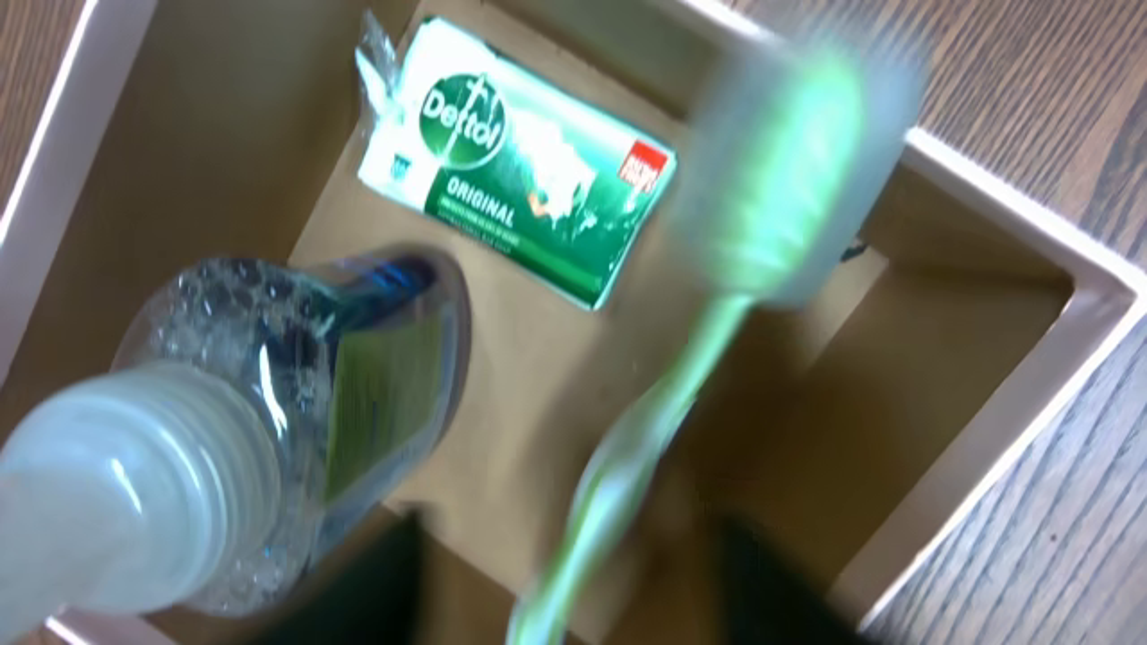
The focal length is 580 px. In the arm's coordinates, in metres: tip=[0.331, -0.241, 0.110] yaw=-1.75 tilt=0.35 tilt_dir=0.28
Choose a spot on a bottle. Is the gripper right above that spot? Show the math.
Bottle: pixel (198, 468)
Spot straight below the gripper: (624, 374)
Gap right in the image: about -0.061 m
Gap up in the image: about 0.008 m (measured parallel to the ground, though from here the point appears below the landing spot)
Image right, in the arm's axes = (cos(yaw), sin(yaw)) = (cos(-1.75), sin(-1.75)) = (-0.178, -0.984)
Image up, in the arm's axes = (-sin(yaw), cos(yaw)) = (0.984, -0.178)
Move = gap right * image right + gap up * image up = -0.061 * (-0.178, -0.984) + 0.008 * (0.984, -0.178) = (0.019, 0.059) m
Goal = tip + move = (0.331, -0.241) + (0.019, 0.059) = (0.350, -0.182) m
Length of the move = sqrt(0.019^2 + 0.059^2) = 0.062 m
Lined up (within 0.02 m)? 0.062 >= 0.02, so no
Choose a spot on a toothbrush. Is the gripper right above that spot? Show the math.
Toothbrush: pixel (807, 131)
Spot straight below the gripper: (624, 374)
Gap right in the image: about 0.037 m
Gap up in the image: about 0.065 m
Image right, in the arm's axes = (cos(yaw), sin(yaw)) = (cos(-1.75), sin(-1.75)) = (-0.178, -0.984)
Image up, in the arm's axes = (-sin(yaw), cos(yaw)) = (0.984, -0.178)
Move = gap right * image right + gap up * image up = 0.037 * (-0.178, -0.984) + 0.065 * (0.984, -0.178) = (0.057, -0.048) m
Goal = tip + move = (0.331, -0.241) + (0.057, -0.048) = (0.388, -0.289) m
Length of the move = sqrt(0.057^2 + (-0.048)^2) = 0.075 m
Lined up (within 0.02 m)? 0.075 >= 0.02, so no
